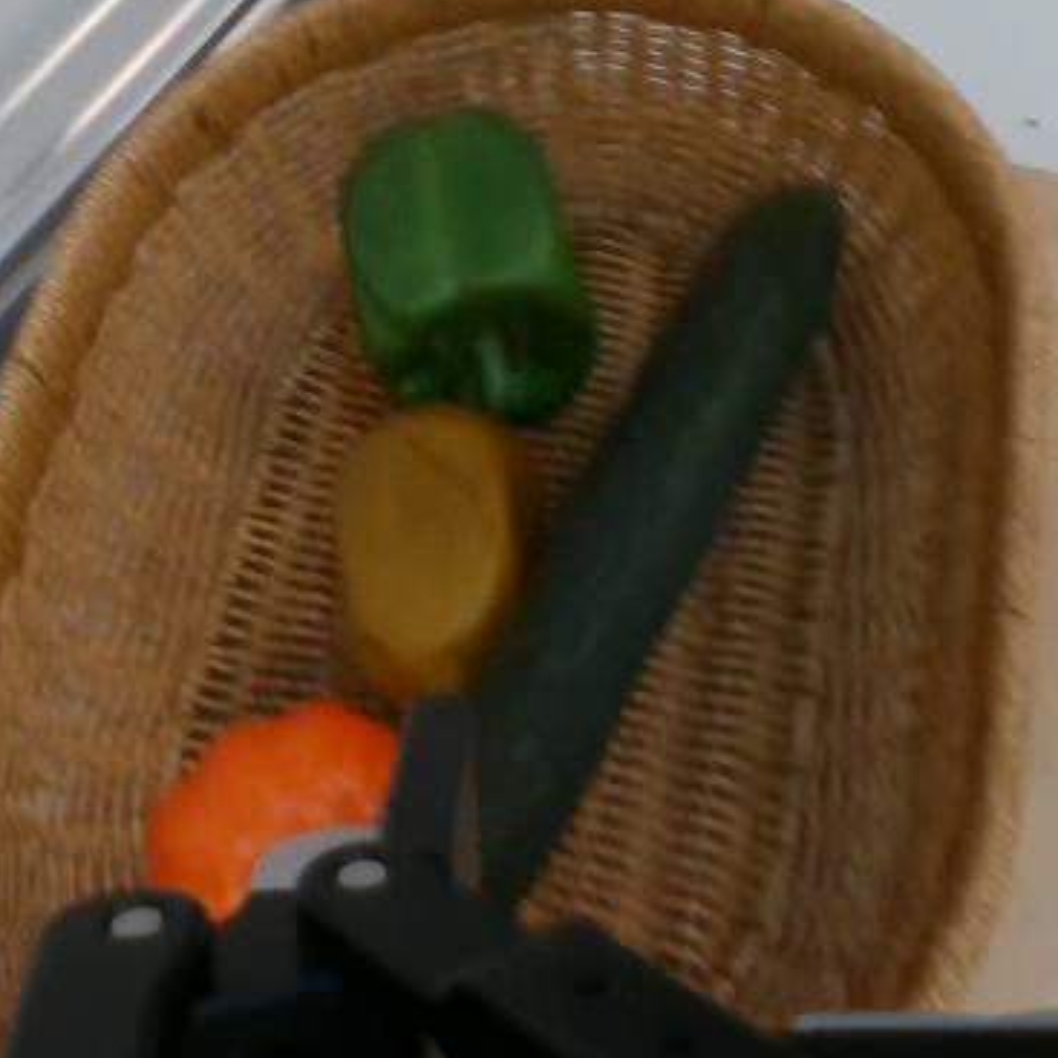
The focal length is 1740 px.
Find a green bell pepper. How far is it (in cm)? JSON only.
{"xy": [474, 307], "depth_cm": 46.4}
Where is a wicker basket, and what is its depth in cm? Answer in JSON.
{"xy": [794, 828], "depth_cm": 44.1}
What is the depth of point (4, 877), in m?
0.430
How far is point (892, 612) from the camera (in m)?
0.457
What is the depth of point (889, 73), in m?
0.478
